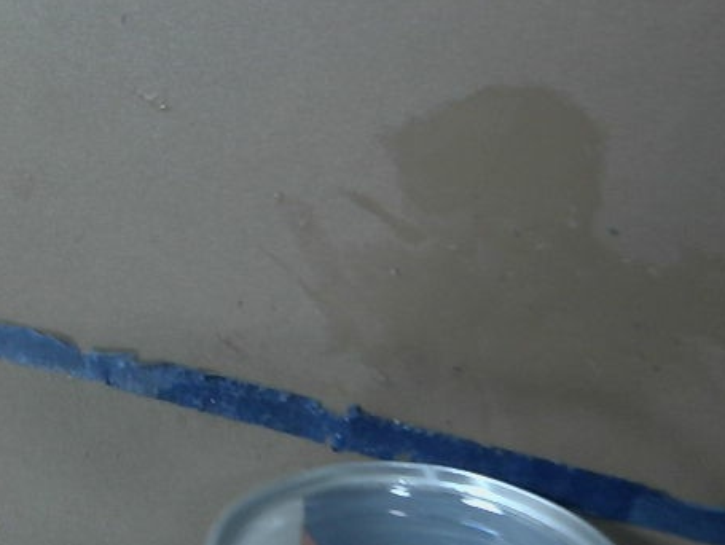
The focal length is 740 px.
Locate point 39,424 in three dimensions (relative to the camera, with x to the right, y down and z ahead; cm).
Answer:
(-8.3, 3.9, 18.8)

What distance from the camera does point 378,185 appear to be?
0.165 m

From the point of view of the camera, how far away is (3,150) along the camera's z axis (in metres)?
0.180

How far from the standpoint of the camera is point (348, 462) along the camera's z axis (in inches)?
6.57

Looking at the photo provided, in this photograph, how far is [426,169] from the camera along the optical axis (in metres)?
0.163

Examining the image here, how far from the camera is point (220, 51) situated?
0.167 meters

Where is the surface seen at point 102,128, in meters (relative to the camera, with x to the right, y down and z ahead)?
(-0.061, -0.034, 0.175)

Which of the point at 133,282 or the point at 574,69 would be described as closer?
the point at 574,69

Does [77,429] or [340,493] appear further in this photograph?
[77,429]

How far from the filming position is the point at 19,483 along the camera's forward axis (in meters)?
0.191

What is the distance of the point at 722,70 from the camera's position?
149 millimetres

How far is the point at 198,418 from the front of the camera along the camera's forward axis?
180 millimetres

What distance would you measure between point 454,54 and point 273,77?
4.0 centimetres

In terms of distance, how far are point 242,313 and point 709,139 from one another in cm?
10.8

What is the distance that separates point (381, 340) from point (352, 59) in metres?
0.063

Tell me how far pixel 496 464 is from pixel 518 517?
0.013 metres

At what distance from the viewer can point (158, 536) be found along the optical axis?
186 millimetres

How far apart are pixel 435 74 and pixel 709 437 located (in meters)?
0.097

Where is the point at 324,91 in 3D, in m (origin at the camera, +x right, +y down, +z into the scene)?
(-0.008, -0.040, 0.164)

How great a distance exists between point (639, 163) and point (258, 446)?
10.7 cm
